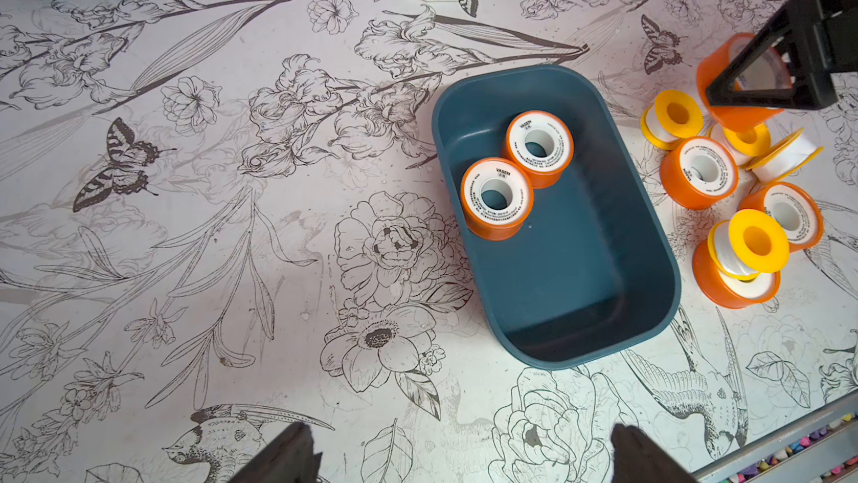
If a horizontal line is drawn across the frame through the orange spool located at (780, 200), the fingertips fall below it.
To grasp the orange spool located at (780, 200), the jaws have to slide right.
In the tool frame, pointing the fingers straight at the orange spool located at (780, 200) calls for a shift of 33.3 centimetres to the right and 3.4 centimetres down.
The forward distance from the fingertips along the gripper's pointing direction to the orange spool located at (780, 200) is 28.4 centimetres.
